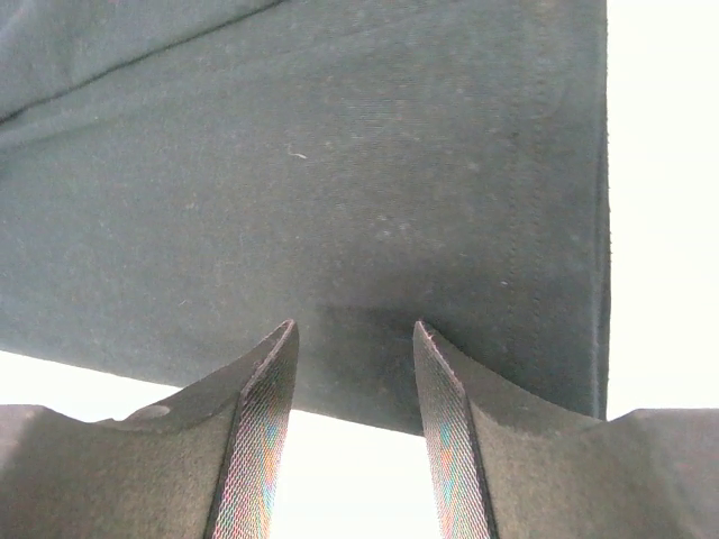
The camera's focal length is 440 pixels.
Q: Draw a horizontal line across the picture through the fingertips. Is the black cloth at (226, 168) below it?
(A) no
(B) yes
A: (A)
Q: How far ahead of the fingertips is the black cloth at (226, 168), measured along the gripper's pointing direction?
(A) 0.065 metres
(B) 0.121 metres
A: (A)
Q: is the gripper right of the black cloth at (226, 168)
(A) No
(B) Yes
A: (B)
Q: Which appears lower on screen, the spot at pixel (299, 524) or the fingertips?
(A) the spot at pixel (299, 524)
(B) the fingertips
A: (A)
